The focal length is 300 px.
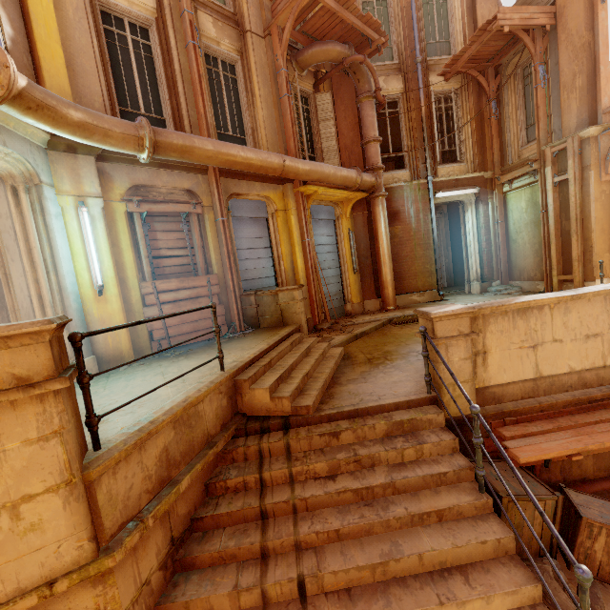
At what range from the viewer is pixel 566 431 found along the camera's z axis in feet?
13.0

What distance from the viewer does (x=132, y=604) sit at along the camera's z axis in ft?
8.45

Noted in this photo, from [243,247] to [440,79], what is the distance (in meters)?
9.95

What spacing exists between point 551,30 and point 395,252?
766cm

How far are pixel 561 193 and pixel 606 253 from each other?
2101mm

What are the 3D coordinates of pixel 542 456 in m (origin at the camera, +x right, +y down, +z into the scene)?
(2.78, 1.77, 3.56)

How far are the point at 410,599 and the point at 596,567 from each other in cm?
225

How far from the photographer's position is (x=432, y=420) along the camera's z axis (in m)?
4.05

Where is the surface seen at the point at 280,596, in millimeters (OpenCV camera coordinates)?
(-227, 2719, 2848)

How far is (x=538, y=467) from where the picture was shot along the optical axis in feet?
14.4

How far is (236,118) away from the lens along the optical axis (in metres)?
8.46

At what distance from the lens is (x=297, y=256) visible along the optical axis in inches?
353

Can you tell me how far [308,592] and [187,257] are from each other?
6304 millimetres

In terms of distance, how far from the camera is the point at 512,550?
9.79ft

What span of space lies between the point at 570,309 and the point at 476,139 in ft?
32.0

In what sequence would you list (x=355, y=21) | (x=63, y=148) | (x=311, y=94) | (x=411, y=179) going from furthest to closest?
1. (x=411, y=179)
2. (x=311, y=94)
3. (x=355, y=21)
4. (x=63, y=148)

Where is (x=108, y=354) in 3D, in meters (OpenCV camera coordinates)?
(-3.62, 0.90, 5.61)

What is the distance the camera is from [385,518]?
10.4 feet

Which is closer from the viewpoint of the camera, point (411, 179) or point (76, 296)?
point (76, 296)

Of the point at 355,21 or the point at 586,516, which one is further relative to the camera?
the point at 355,21

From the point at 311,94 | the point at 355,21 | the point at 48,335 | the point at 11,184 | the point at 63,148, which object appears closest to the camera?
the point at 48,335

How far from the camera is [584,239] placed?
8742 millimetres

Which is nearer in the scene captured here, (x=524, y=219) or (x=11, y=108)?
(x=11, y=108)
